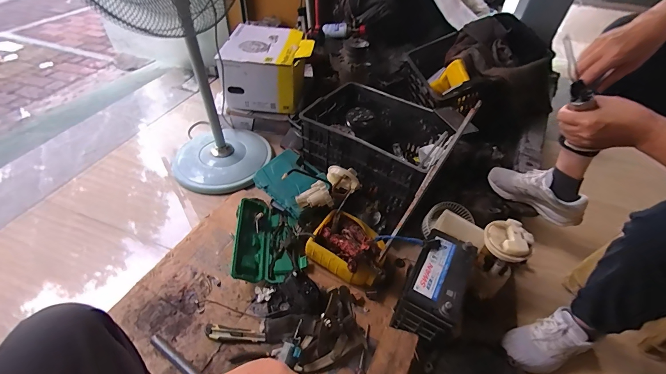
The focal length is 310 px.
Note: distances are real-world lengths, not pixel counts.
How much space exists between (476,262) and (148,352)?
2.950 ft

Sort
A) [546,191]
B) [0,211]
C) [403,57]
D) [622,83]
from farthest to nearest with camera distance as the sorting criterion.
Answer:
[403,57], [0,211], [546,191], [622,83]

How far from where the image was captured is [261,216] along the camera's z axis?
1011 millimetres

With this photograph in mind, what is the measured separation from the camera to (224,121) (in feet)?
4.67

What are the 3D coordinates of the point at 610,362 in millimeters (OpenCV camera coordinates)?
(716, 455, 806)

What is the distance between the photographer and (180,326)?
819mm

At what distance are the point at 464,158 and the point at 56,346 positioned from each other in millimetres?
1263

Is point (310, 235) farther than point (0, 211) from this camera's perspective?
No

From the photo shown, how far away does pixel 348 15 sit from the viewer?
154.5 centimetres

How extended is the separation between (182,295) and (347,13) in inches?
56.90

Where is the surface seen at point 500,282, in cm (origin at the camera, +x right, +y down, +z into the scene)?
(48.1, 27.5, 89.3)

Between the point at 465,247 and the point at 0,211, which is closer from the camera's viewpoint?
the point at 465,247

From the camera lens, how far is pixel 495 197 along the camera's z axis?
1052mm

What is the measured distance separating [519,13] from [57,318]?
2019 mm

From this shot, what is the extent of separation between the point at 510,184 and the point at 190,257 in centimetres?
104.1

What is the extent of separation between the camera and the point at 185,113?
1527mm

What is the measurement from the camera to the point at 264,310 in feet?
2.80

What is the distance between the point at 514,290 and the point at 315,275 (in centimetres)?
60.8

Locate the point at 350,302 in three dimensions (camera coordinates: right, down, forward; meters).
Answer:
(0.051, 0.333, 0.887)

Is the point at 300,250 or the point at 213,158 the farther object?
the point at 213,158

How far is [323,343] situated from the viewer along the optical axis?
0.78 metres

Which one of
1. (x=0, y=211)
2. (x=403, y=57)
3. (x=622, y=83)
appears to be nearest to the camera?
(x=622, y=83)

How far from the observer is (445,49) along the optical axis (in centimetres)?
146.0
